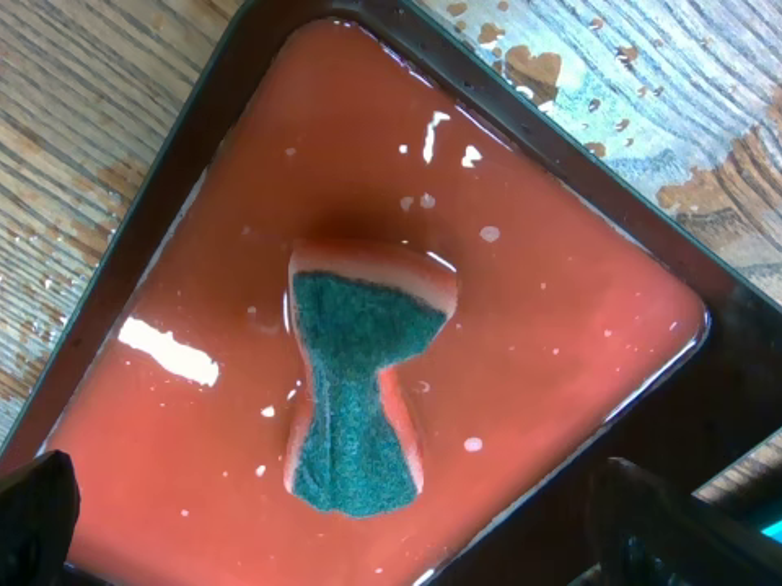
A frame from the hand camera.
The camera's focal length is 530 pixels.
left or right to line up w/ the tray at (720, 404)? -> right
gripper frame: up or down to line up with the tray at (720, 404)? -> down
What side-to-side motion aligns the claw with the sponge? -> right by 1.2 cm
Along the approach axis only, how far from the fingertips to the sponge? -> 6.7 cm
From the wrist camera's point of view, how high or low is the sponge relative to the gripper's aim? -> up by 0.6 cm
